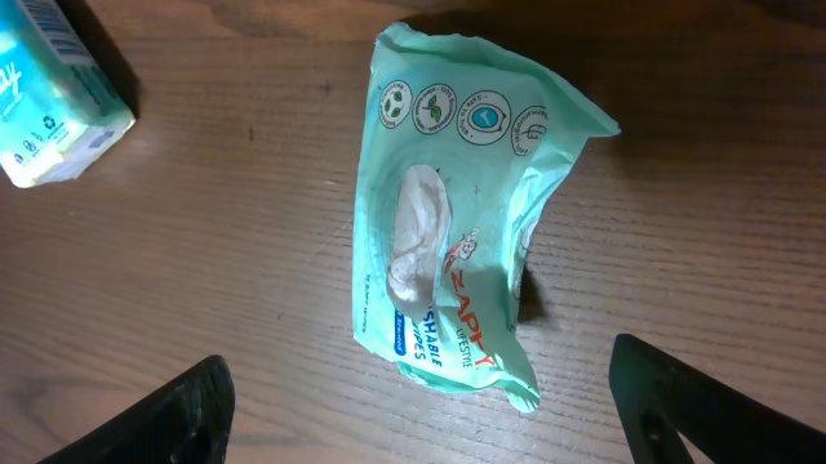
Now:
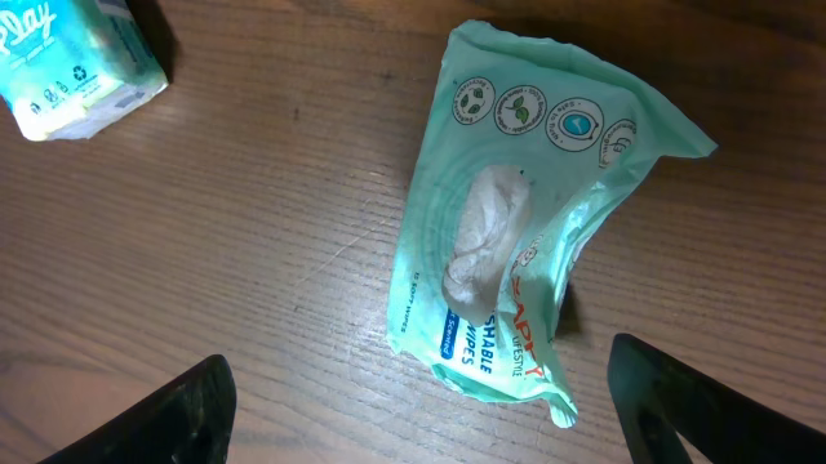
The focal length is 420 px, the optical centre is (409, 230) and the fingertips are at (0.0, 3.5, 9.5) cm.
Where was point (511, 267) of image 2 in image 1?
[444, 263]
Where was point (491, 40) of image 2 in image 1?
[408, 42]
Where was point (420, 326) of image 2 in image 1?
[375, 326]
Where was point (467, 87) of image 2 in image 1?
[389, 91]
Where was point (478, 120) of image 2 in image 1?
[399, 123]
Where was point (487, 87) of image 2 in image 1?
[404, 89]
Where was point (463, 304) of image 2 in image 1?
[408, 302]
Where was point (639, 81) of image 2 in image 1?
[540, 67]
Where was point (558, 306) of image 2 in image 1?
[514, 293]
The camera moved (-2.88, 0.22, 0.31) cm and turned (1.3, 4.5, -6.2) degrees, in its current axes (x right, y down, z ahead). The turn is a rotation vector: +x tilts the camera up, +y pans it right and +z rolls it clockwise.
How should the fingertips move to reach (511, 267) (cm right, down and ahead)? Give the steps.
Match in image 1: (444, 263)
Lens distortion: small
Corrected for the turn = (444, 263) rotated by (-1.3, -4.5, 6.2) degrees = (407, 274)
Disparity in x = 407 - 511 = -104 px
Pixels from centre = 407 - 409 = -2 px
Depth = (focal length × move right - pixels from centre × move ahead) / disparity = (420 × (-2.88) - (-2) × 0.31) / (-104) = (-1209.6 - (-0.62)) / (-104) = -1208.98 / (-104) = 11.6 cm
Right of the camera = (x - centre x) × depth / focal length = (511 - 409) × 11.6 / 420 = 2.8 cm
Down from the camera = (y - centre y) × depth / focal length = (267 - 230) × 11.6 / 420 = 1.0 cm
Offset = (right, down, depth) - fingertips = (2.8, 1.0, 11.6) - (0.0, 3.5, 9.5) = (2.8, -2.5, 2.1) cm
Between the fingers? no
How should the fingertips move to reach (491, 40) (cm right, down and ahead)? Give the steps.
Match in image 1: (408, 42)
Lens distortion: small
Corrected for the turn = (408, 42) rotated by (-1.3, -4.5, 6.2) degrees = (395, 52)
Disparity in x = 395 - 491 = -96 px
Pixels from centre = 395 - 409 = -14 px
Depth = (focal length × move right - pixels from centre × move ahead) / disparity = (420 × (-2.88) - (-14) × 0.31) / (-96) = (-1209.6 - (-4.34)) / (-96) = -1205.26 / (-96) = 12.6 cm
Right of the camera = (x - centre x) × depth / focal length = (491 - 409) × 12.6 / 420 = 2.5 cm
Down from the camera = (y - centre y) × depth / focal length = (40 - 230) × 12.6 / 420 = -5.7 cm
Offset = (right, down, depth) - fingertips = (2.5, -5.7, 12.6) - (0.0, 3.5, 9.5) = (2.5, -9.2, 3.1) cm
Between the fingers? no
